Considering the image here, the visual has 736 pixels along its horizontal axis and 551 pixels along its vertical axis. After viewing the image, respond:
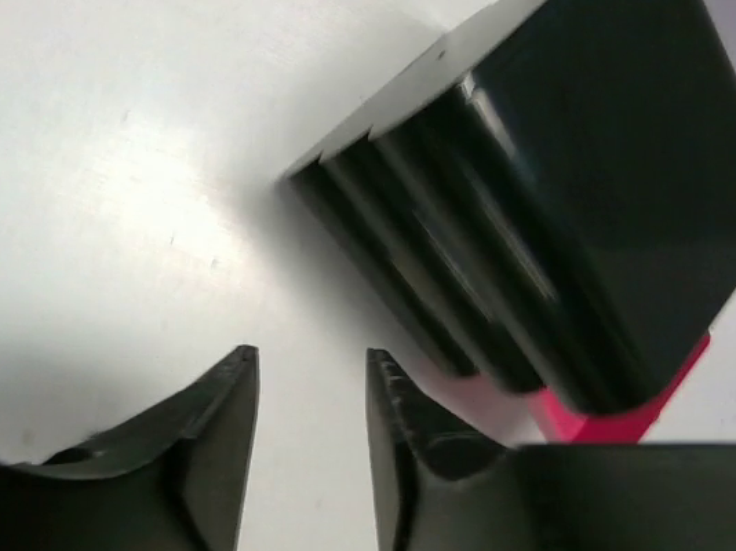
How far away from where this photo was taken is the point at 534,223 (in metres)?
0.239

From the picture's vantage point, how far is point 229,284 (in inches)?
14.02

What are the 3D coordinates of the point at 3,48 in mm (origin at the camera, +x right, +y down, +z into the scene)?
(-207, -129, 295)

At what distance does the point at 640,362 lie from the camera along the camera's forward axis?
0.266 metres

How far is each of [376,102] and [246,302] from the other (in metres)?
0.156

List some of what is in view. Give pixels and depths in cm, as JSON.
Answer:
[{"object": "box", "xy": [574, 182], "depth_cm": 24.1}]

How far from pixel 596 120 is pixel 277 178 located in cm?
20.5

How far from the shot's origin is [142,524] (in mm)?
59

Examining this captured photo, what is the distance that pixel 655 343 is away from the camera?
0.883 ft

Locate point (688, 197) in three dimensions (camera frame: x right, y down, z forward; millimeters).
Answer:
(157, -38, 277)

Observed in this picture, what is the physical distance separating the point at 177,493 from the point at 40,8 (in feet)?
1.112

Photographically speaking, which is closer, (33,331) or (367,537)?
(33,331)

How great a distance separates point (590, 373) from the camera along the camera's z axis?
27.2 cm

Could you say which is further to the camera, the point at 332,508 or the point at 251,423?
the point at 332,508

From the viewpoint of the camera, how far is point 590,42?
244 mm

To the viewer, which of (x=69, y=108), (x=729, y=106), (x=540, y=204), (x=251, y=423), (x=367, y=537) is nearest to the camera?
(x=251, y=423)

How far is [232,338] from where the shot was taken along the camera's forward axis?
1.171 ft

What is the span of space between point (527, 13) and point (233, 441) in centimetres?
21.3
